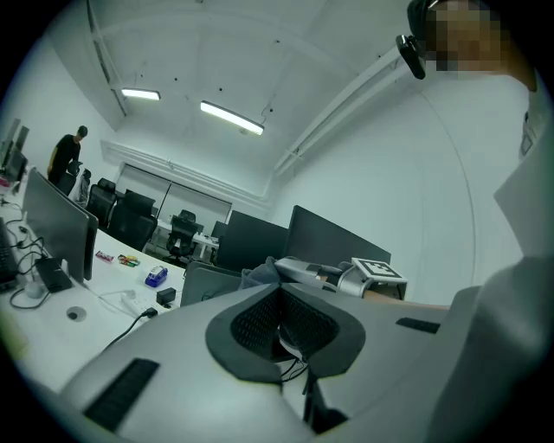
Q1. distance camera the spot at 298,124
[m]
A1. 2.2 m.

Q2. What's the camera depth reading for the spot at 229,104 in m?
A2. 2.1 m.

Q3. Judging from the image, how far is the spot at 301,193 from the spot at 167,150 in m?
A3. 3.6 m.

